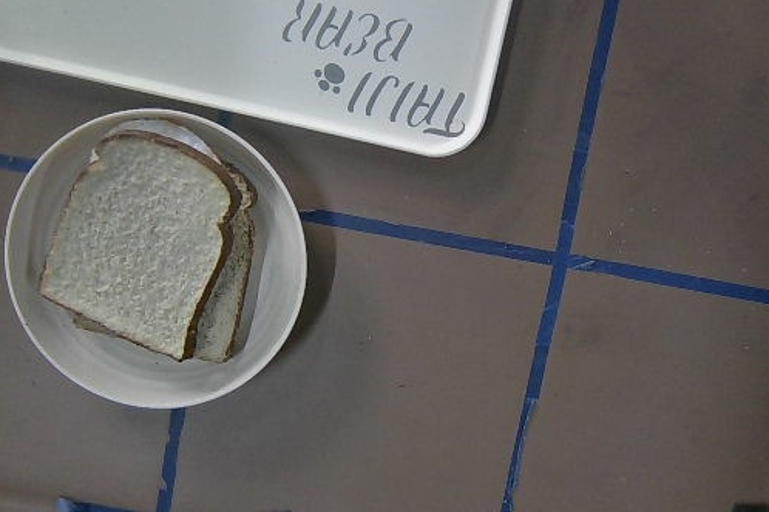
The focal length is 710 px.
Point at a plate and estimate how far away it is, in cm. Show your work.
Position in the image: (121, 372)
Opposite edges: (5, 259), (306, 259)
Size in pixels = 306 - 5 = 301 px
Actual size ~ 19.9 cm
Depth = focal length * actual size / size in pixels = 710 * 19.9 / 301 = 46.9 cm
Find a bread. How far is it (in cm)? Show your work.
Position in the image: (141, 242)
Opposite edges: (65, 209), (223, 266)
Size in pixels = sqrt((223 - 65)**2 + (266 - 209)**2) = 168 px
Actual size ~ 10.5 cm
Depth = focal length * actual size / size in pixels = 710 * 10.5 / 168 = 44.4 cm
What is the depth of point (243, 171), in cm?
48.2
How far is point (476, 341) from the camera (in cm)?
50.4
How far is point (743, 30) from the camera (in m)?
0.485
